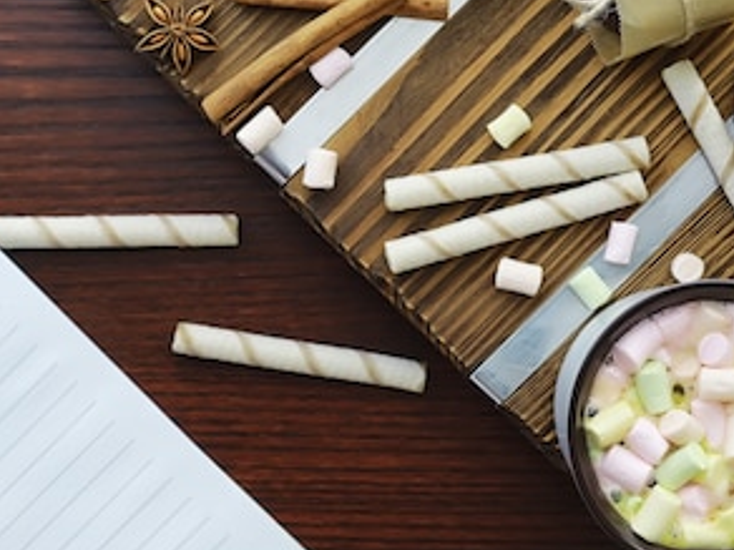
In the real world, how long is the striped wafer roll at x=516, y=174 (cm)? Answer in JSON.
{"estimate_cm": 10.0}
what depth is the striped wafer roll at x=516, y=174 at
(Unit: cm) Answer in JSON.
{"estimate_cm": 82.5}
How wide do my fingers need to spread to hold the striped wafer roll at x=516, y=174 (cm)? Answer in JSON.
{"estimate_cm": 1.1}
